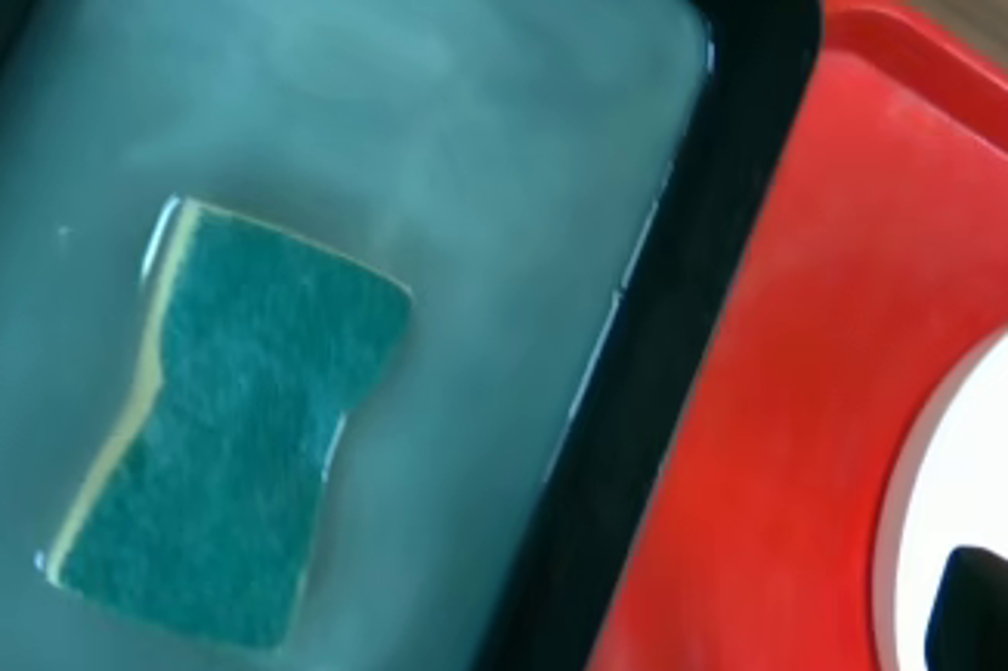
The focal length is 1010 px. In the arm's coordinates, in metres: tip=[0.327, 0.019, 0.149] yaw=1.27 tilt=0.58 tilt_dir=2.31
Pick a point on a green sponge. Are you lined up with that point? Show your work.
Green sponge: pixel (276, 323)
Going straight down, the gripper lands at: (232, 422)
Gap right in the image ≈ 0.009 m
Gap up in the image ≈ 0.022 m
Image right, in the arm's axes = (cos(yaw), sin(yaw)) = (cos(1.27), sin(1.27)) = (0.296, 0.955)
Image up, in the arm's axes = (-sin(yaw), cos(yaw)) = (-0.955, 0.296)
Move = gap right · image right + gap up · image up = 0.009 · (0.296, 0.955) + 0.022 · (-0.955, 0.296) = (-0.018, 0.015) m
Goal = tip + move = (0.327, 0.019) + (-0.018, 0.015) = (0.309, 0.034) m
Length of the move = √((-0.018)² + 0.015²) = 0.023 m
Lined up (within 0.02 m)? 0.023 ≥ 0.02, so no
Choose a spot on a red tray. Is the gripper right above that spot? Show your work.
Red tray: pixel (956, 205)
Going straight down, the gripper lands at: (232, 422)
Gap right in the image ≈ 0.234 m
Gap up in the image ≈ 0.059 m
Image right, in the arm's axes = (cos(yaw), sin(yaw)) = (cos(1.27), sin(1.27)) = (0.296, 0.955)
Image up, in the arm's axes = (-sin(yaw), cos(yaw)) = (-0.955, 0.296)
Move = gap right · image right + gap up · image up = 0.234 · (0.296, 0.955) + 0.059 · (-0.955, 0.296) = (0.013, 0.241) m
Goal = tip + move = (0.327, 0.019) + (0.013, 0.241) = (0.340, 0.260) m
Length of the move = √(0.013² + 0.241²) = 0.241 m
Lined up (within 0.02 m)? 0.241 ≥ 0.02, so no
